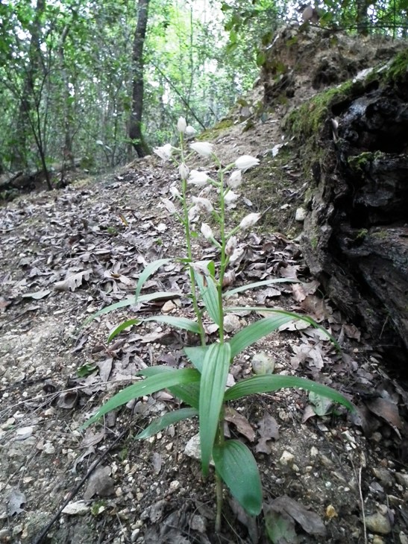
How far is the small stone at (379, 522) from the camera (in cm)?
36.0
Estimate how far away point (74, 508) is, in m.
0.395
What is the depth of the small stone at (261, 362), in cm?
52.5
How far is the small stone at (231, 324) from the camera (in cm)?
61.3
